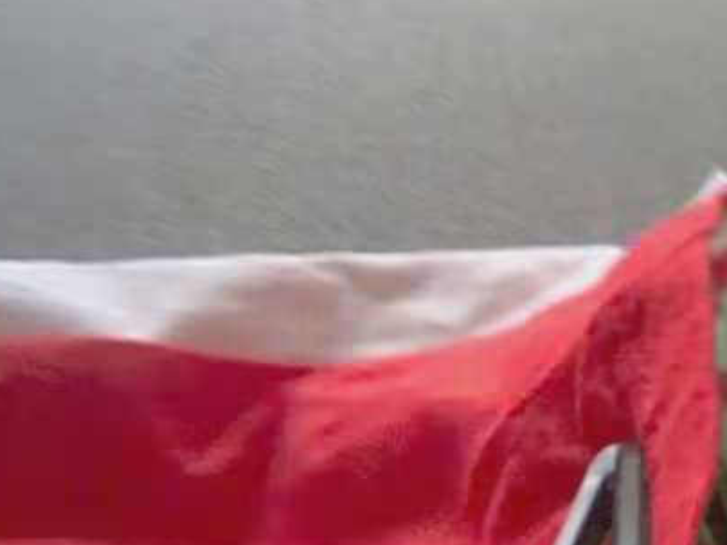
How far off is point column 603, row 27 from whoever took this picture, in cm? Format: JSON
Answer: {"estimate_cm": 26.1}
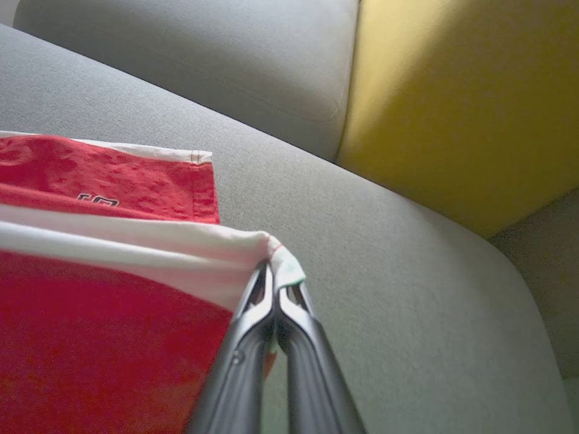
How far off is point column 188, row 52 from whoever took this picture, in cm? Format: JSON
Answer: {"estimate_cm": 47.9}
